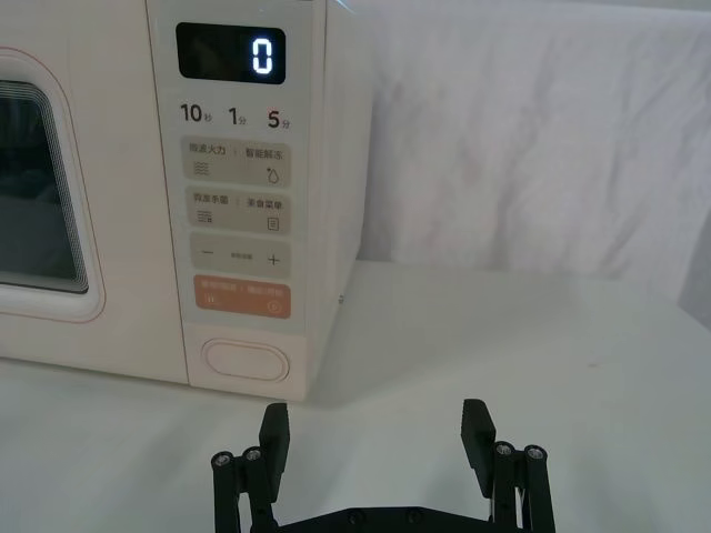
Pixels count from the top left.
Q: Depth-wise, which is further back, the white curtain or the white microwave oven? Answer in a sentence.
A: The white curtain is further.
